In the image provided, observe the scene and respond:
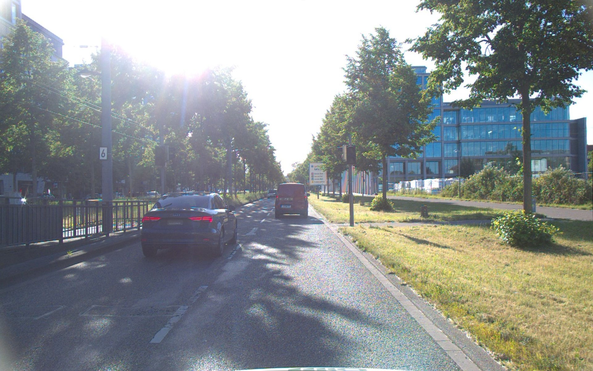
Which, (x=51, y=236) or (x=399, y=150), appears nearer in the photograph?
(x=51, y=236)

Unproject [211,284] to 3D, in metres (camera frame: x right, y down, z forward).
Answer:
(-1.48, 1.60, 8.20)

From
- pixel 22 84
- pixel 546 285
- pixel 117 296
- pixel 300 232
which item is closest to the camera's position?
pixel 117 296

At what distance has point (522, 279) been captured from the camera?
8308 mm

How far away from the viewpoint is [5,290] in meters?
7.54

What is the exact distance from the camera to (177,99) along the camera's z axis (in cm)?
2067

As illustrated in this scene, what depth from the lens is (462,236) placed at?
50.7ft

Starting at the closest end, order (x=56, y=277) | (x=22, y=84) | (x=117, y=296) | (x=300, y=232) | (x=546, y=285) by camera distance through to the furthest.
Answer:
(x=117, y=296)
(x=546, y=285)
(x=56, y=277)
(x=300, y=232)
(x=22, y=84)

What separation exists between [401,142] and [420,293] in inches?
1032

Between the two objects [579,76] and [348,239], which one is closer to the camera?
[579,76]

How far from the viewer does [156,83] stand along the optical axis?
2136 cm

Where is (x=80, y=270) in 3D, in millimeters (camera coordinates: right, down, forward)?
(-4327, 1632, 9764)

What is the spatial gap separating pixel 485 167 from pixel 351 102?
15.7 meters

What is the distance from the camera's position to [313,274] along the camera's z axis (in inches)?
361

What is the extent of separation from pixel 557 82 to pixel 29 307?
12.6 metres

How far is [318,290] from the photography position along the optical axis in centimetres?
767

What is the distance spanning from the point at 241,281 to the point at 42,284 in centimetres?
323

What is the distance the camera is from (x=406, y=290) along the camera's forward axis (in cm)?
747

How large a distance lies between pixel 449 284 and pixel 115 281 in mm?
5449

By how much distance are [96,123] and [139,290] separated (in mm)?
39930

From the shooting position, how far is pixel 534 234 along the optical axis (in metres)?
12.6

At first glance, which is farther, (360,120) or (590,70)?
(360,120)

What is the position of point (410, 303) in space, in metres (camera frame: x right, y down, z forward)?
(1.50, 1.58, 6.83)
